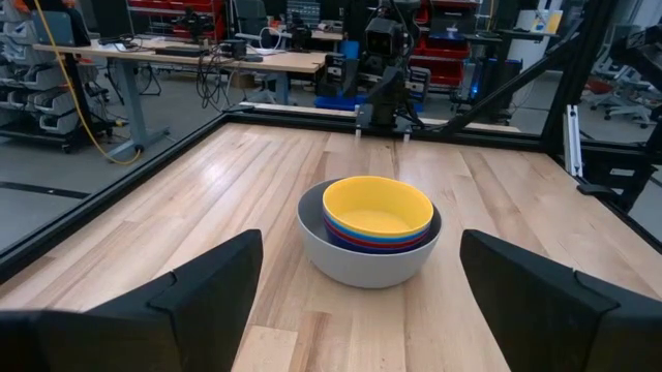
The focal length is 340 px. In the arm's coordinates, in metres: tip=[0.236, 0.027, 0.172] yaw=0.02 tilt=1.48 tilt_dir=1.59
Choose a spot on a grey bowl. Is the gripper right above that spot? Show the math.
Grey bowl: pixel (368, 261)
Going straight down, the gripper lands: below the image
Gap right in the image ≈ 0.029 m
Gap up in the image ≈ 0.167 m
Image right, in the arm's axes = (cos(yaw), sin(yaw)) = (cos(0.02), sin(0.02)) = (1.000, 0.020)
Image up, in the arm's axes = (-sin(yaw), cos(yaw)) = (-0.020, 1.000)
Move = gap right × image right + gap up × image up = 0.029 × (1.000, 0.020) + 0.167 × (-0.020, 1.000) = (0.026, 0.168) m
New position = tip + move = (0.236, 0.027) + (0.026, 0.168) = (0.262, 0.195) m
Distance to move = √(0.026² + 0.168²) = 0.170 m
Lined up (within 0.02 m)? 0.170 ≥ 0.02, so no
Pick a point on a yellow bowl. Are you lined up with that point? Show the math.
Yellow bowl: pixel (377, 207)
Going straight down, the gripper lands: below the image
Gap right in the image ≈ 0.048 m
Gap up in the image ≈ 0.271 m
Image right, in the arm's axes = (cos(yaw), sin(yaw)) = (cos(0.02), sin(0.02)) = (1.000, 0.020)
Image up, in the arm's axes = (-sin(yaw), cos(yaw)) = (-0.020, 1.000)
Move = gap right × image right + gap up × image up = 0.048 × (1.000, 0.020) + 0.271 × (-0.020, 1.000) = (0.043, 0.272) m
New position = tip + move = (0.236, 0.027) + (0.043, 0.272) = (0.279, 0.299) m
Distance to move = √(0.043² + 0.272²) = 0.275 m
Lined up (within 0.02 m)? 0.275 ≥ 0.02, so no
